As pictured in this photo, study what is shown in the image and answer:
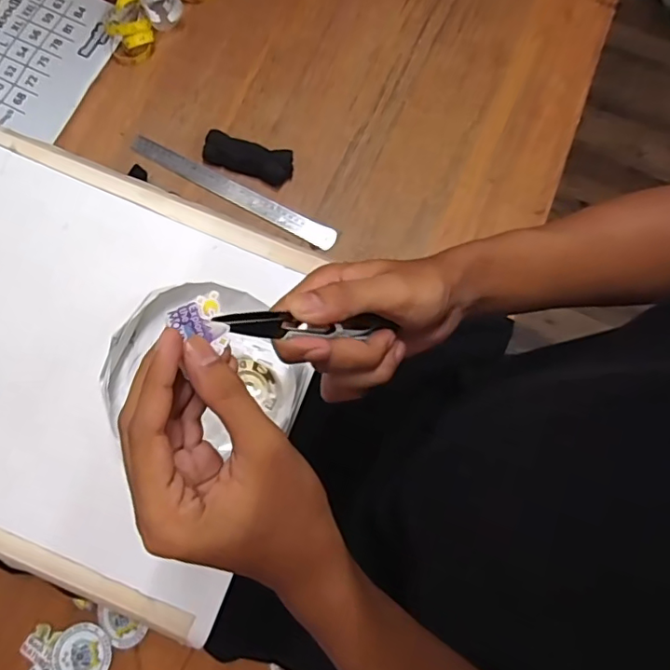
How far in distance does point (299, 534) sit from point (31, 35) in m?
0.884

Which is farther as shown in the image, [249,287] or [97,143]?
[97,143]

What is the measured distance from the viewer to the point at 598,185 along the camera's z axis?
182.0cm

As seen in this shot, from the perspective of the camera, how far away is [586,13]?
910 mm

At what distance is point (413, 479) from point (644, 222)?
0.306 meters

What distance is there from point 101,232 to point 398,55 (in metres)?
0.557

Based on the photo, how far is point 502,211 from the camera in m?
0.819

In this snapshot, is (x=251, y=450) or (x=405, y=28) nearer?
(x=251, y=450)

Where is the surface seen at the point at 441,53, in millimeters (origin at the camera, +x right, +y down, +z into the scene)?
(157, -431, 841)

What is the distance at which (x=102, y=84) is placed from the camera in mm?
769

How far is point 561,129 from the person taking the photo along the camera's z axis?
860mm

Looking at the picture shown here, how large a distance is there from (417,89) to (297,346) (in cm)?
67.1

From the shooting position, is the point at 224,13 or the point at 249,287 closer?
the point at 249,287

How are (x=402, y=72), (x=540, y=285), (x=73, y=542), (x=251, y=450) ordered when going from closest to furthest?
(x=251, y=450) → (x=540, y=285) → (x=73, y=542) → (x=402, y=72)

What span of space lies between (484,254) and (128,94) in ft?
2.119

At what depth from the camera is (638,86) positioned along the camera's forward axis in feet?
6.350

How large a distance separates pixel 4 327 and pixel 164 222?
0.199m

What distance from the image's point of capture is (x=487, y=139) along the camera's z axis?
32.82 inches

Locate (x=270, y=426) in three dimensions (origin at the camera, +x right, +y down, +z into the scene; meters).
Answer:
(-0.032, 0.043, 0.258)

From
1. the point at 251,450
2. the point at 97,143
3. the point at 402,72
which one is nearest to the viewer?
the point at 251,450

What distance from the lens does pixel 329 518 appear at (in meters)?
0.272

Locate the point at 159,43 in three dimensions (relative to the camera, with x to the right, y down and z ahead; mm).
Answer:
(-268, -444, 780)

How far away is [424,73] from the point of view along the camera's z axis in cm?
83.3
